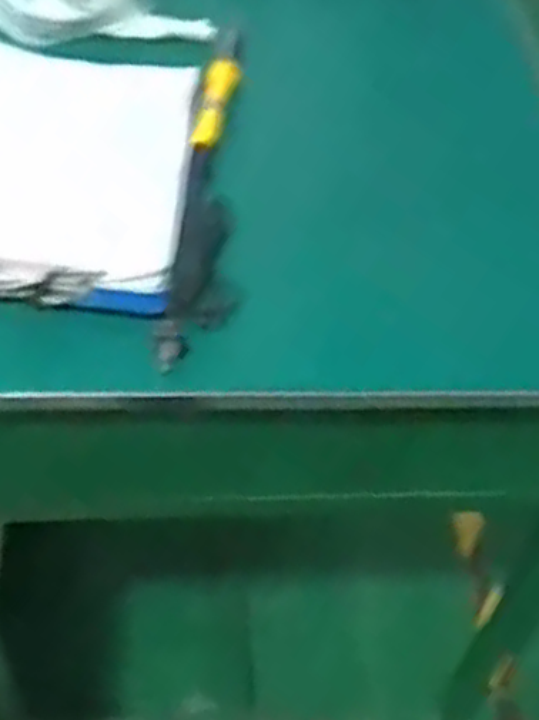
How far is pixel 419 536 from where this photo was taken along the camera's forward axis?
1334mm

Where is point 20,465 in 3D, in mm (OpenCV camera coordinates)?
(-191, 81, 729)

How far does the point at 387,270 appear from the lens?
839mm

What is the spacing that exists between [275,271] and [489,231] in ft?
0.646

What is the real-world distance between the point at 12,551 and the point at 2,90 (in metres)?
0.610

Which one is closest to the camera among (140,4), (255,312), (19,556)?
(255,312)

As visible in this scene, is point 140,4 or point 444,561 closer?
point 140,4

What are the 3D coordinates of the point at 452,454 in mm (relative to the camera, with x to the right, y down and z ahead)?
(158, 82, 829)

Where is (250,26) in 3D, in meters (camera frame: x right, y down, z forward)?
(-0.020, -0.348, 1.005)

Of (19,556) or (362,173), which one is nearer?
(362,173)

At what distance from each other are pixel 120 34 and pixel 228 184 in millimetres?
268

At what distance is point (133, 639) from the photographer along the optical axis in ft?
4.219

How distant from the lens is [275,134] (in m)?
0.854

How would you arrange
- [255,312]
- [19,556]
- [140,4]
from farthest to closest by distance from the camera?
[19,556]
[140,4]
[255,312]

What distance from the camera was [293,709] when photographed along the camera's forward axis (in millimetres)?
1323

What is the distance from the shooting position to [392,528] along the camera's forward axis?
4.362ft

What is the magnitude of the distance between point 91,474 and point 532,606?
858mm

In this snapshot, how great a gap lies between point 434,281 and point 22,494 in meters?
0.394

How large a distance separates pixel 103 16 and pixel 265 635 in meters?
0.829

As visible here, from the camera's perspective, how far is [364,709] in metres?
1.323

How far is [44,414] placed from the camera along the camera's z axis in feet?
2.276

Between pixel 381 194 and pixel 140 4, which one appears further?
pixel 140 4

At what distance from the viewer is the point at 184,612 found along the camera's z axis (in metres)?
1.304
